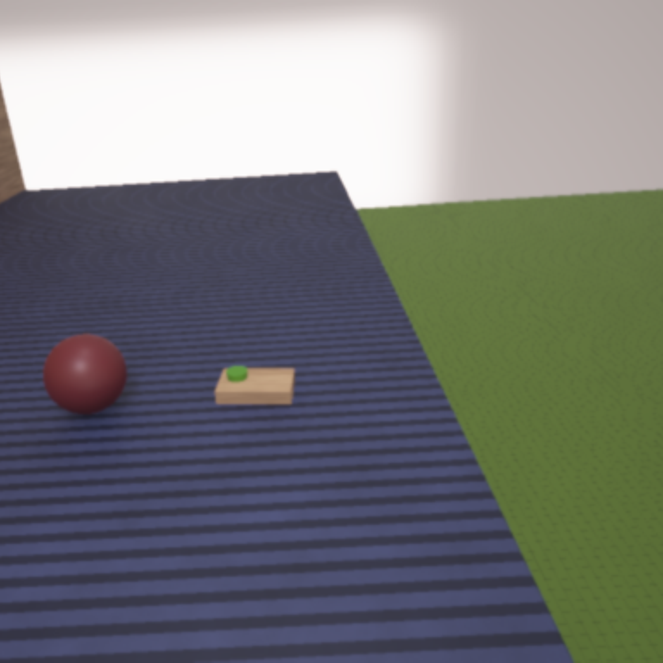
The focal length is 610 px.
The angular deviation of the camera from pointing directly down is 65°.
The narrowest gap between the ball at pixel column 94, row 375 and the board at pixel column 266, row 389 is 0.08 m.
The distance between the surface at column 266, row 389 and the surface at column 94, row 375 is 0.14 m.
